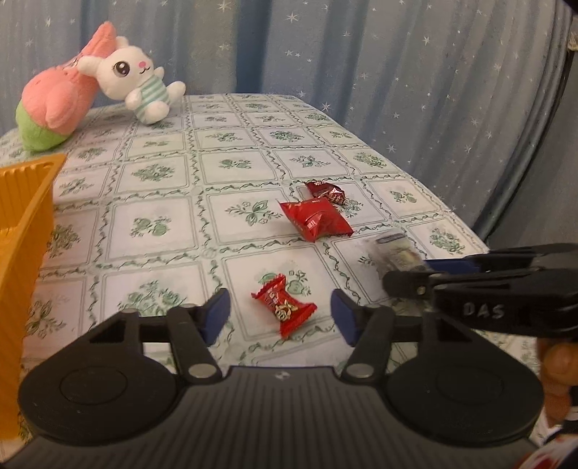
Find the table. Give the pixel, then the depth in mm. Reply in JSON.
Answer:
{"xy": [252, 151], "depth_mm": 350}

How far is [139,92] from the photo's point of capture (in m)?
0.349

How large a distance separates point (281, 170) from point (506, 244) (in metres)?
1.068

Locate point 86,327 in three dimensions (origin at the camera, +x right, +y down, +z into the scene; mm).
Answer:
(-137, 70, 143)

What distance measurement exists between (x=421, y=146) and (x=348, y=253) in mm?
757

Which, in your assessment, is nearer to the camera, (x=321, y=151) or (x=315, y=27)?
(x=321, y=151)

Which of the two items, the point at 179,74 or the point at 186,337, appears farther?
the point at 179,74

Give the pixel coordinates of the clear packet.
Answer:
[393, 249]

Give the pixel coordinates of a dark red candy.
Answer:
[325, 192]

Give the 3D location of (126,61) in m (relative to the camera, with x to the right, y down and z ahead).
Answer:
(-0.244, -0.261, 0.311)

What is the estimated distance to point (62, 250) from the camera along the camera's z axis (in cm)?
18.4

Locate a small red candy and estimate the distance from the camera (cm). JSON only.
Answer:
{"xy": [283, 306], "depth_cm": 17.3}

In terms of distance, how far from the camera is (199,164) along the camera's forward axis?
1.008 ft

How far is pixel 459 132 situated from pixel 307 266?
0.988 m

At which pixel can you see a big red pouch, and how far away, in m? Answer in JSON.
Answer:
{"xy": [314, 218], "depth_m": 0.223}

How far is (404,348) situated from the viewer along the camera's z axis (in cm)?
16.5

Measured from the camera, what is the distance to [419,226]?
0.284 m

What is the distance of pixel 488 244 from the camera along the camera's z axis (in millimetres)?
938

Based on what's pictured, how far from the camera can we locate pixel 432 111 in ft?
2.211

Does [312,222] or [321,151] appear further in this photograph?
[321,151]

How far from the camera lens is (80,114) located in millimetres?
311

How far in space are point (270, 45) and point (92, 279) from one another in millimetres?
674
